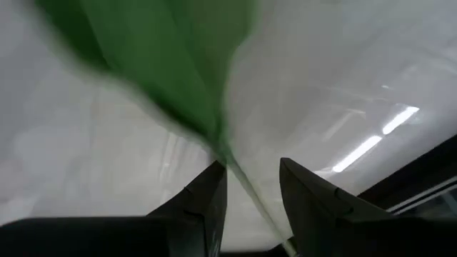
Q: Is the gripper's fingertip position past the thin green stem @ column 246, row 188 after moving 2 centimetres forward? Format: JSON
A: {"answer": false}
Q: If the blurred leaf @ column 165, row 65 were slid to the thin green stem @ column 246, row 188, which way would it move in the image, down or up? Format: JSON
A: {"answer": "down"}
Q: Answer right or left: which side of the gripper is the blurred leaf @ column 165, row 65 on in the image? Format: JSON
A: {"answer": "left"}
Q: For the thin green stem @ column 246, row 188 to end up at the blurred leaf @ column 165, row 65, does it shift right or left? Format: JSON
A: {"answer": "left"}
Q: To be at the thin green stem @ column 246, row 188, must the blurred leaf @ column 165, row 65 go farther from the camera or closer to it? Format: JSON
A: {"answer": "farther"}
